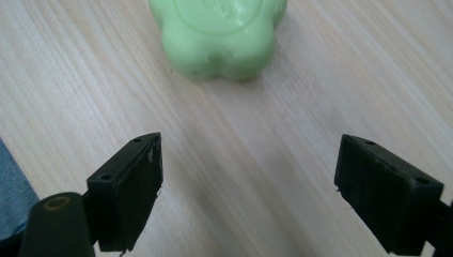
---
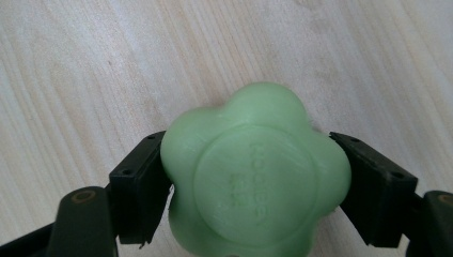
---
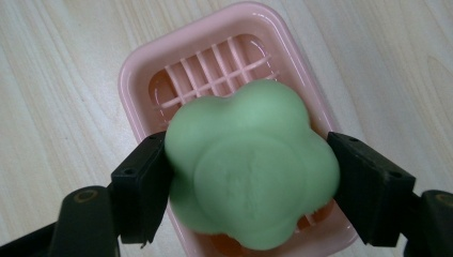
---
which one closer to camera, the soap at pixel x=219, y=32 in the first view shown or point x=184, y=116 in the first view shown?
The soap at pixel x=219, y=32 in the first view shown
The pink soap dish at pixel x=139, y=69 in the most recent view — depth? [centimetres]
10.5 cm
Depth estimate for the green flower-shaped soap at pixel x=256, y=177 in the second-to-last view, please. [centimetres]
6.1 cm
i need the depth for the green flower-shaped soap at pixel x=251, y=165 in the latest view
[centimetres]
6.6 cm
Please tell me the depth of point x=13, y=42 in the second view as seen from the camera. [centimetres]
10.1 cm
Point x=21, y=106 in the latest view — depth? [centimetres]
14.4 cm
